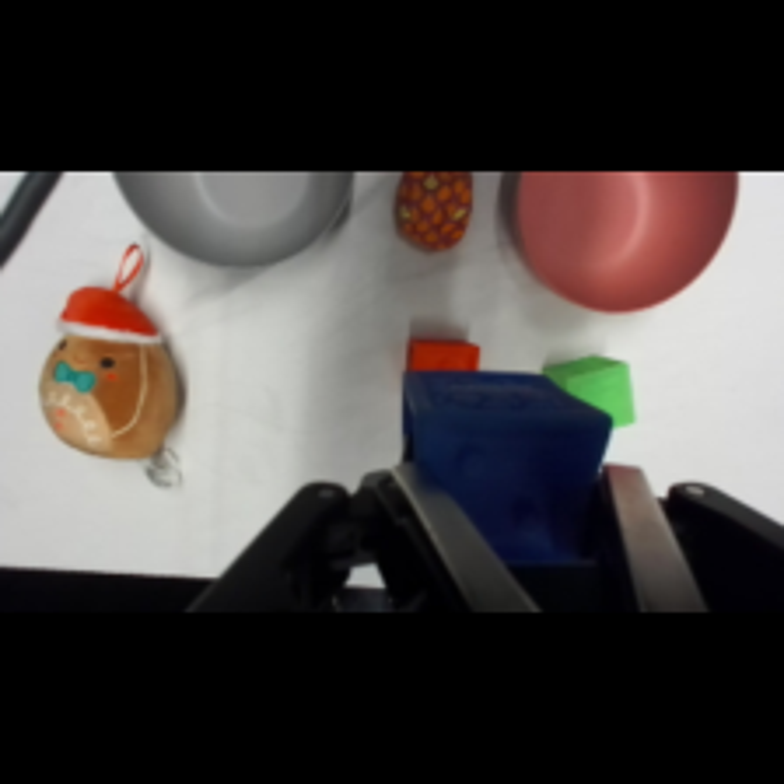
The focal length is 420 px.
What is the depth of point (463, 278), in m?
0.388
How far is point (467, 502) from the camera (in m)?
0.118
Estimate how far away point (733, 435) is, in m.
0.439
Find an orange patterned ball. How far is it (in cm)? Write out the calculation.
Location: (432, 208)
Edges: (397, 211), (470, 211)
Size in pixels = 470 - 397 = 73 px
Physical size ~ 5.9 cm
Depth = focal length * physical size / size in pixels = 420 * 5.9 / 73 = 33.9 cm
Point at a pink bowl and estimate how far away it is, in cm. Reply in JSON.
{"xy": [603, 239], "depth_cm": 38.5}
